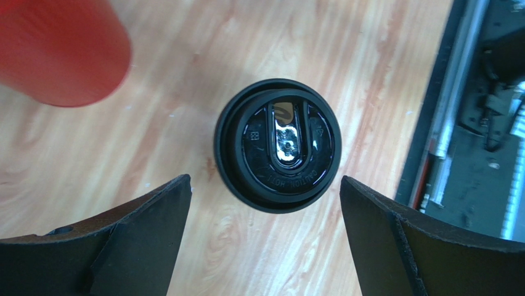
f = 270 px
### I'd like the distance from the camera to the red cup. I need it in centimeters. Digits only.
16.3

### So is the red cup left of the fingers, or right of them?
left

